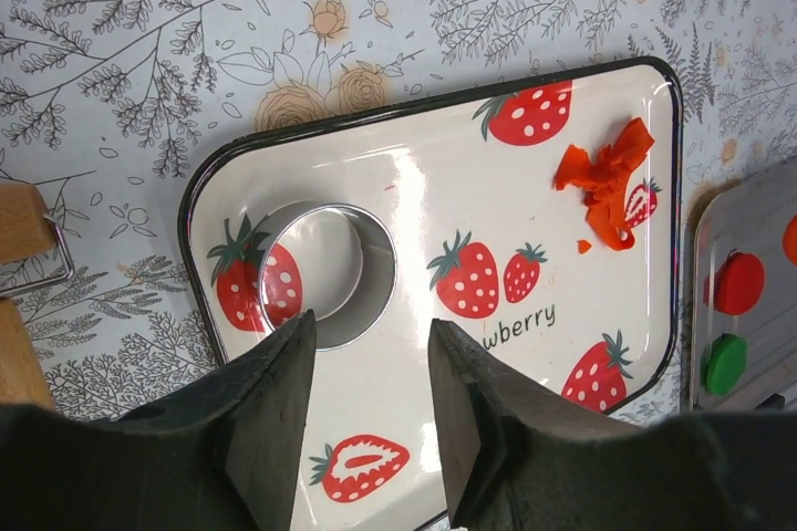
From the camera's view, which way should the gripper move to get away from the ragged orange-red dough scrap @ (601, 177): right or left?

left

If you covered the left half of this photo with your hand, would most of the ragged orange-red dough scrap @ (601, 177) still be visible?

yes

